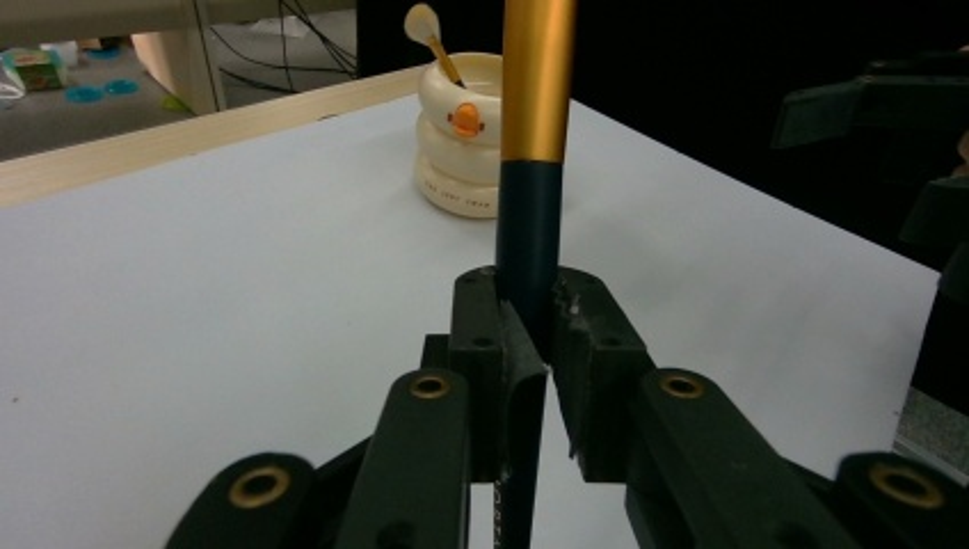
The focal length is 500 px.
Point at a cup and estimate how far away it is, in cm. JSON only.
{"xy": [458, 120], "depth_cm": 32.9}
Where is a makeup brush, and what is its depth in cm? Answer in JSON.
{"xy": [421, 28], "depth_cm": 34.0}
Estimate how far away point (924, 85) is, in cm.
21.1
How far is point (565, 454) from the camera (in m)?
0.258
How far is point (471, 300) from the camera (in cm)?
8.2
